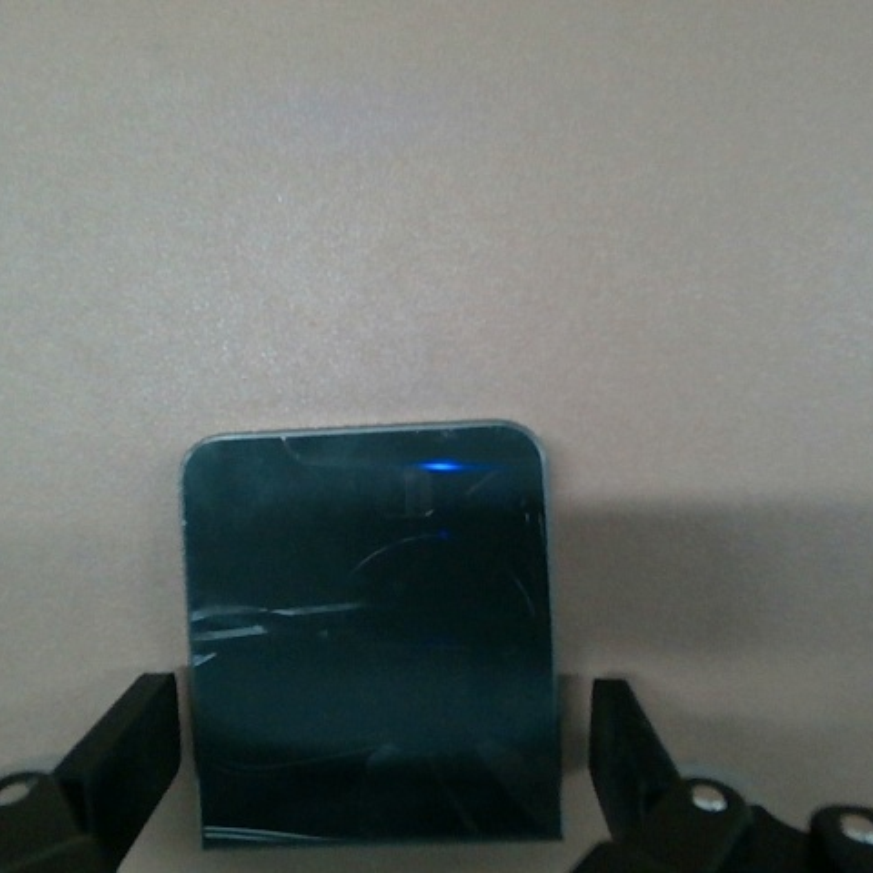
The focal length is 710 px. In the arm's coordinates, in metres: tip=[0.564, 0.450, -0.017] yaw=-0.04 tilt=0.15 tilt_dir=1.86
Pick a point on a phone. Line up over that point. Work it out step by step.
Phone: pixel (373, 695)
Going straight down, the gripper lands at: (391, 695)
Gap right in the picture ≈ 0.000 m
Gap up in the picture ≈ 0.008 m
Picture right, in the arm's axes = (cos(yaw), sin(yaw)) = (cos(-0.04), sin(-0.04)) = (0.999, -0.040)
Picture up, in the arm's axes = (-sin(yaw), cos(yaw)) = (0.040, 0.999)
Move = gap right · picture right + gap up · picture up = 0.000 · (0.999, -0.040) + 0.008 · (0.040, 0.999) = (0.000, 0.008) m
New position = tip + move = (0.564, 0.450) + (0.000, 0.008) = (0.564, 0.458) m
Distance to move = √(0.000² + 0.008²) = 0.008 m
Lined up before moving (within 0.02 m)? 0.008 < 0.02, so yes
